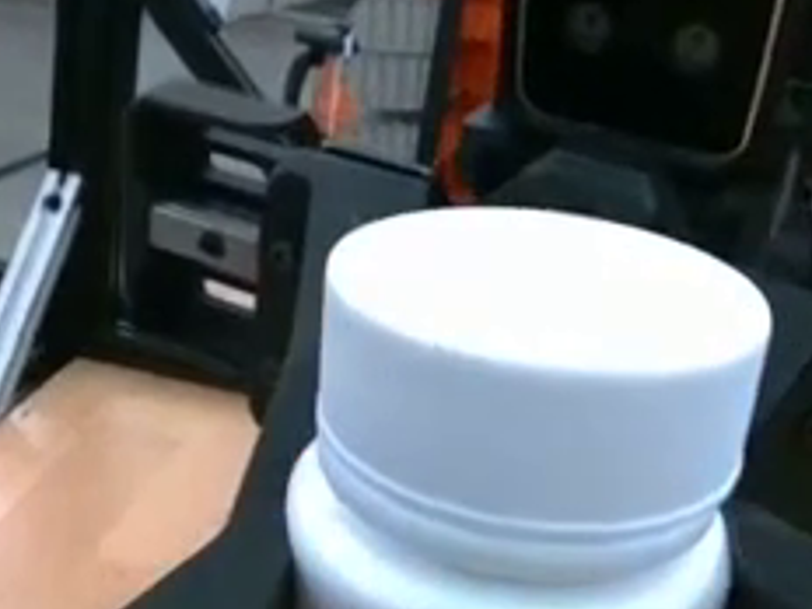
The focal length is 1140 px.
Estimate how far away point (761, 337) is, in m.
0.085
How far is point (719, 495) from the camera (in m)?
0.087
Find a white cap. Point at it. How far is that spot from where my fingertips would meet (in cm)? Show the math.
Where the fingertips would meet: at (493, 552), depth ≈ 10.9 cm
White cap: at (544, 344), depth ≈ 8.0 cm
Forward = object depth − fingertip depth = 8.0 − 10.9 = -2.9 cm
Right of the fingertips ≈ 0.1 cm
Down from the fingertips ≈ -1.9 cm
Distance = √(forward² + right² + down²) = √((-2.9)² + 0.1² + (-1.9)²) = 3.5 cm
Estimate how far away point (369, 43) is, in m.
2.730
